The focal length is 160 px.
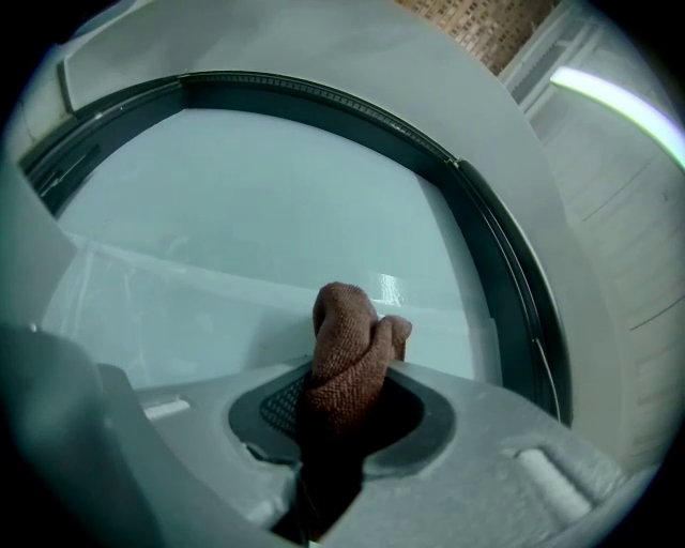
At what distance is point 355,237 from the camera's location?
17.7cm

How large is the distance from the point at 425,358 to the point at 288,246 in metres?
0.17

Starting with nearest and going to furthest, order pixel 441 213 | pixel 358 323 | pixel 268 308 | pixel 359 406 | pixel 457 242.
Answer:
pixel 359 406 → pixel 358 323 → pixel 268 308 → pixel 457 242 → pixel 441 213

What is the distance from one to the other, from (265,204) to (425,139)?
1.411 feet

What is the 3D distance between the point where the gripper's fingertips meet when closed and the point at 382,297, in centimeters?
7.2

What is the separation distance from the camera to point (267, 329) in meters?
0.10

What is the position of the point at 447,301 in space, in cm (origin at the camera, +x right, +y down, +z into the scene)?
(13.8, 3.8, 19.0)

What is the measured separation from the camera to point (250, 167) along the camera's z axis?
170 mm

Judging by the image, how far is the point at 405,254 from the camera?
0.20m

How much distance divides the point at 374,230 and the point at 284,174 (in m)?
0.14

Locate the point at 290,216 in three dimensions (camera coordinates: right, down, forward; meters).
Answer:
(-0.054, -0.057, 0.157)

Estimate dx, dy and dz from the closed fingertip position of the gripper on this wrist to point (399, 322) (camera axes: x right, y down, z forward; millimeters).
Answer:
(46, -18, 0)

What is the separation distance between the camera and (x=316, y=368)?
0.07 metres

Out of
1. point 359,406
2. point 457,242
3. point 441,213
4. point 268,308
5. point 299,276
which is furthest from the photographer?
point 441,213

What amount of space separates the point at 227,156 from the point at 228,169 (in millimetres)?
36

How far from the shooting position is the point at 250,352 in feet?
0.31

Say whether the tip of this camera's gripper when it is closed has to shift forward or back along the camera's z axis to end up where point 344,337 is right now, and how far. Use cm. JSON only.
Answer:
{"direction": "back", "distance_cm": 2.7}

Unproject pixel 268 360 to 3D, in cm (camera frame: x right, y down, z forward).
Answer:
(-5.1, 5.9, 9.6)

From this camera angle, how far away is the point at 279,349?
0.334ft

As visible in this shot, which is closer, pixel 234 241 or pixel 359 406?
pixel 359 406

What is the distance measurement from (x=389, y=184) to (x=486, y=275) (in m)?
0.25

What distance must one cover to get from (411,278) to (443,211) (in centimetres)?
26.2

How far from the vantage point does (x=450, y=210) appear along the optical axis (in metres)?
0.35

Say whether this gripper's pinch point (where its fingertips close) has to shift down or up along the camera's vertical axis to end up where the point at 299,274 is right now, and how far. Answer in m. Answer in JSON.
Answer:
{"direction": "up", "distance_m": 0.051}

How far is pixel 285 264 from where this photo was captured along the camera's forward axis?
132 millimetres

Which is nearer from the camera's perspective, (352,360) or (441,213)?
(352,360)
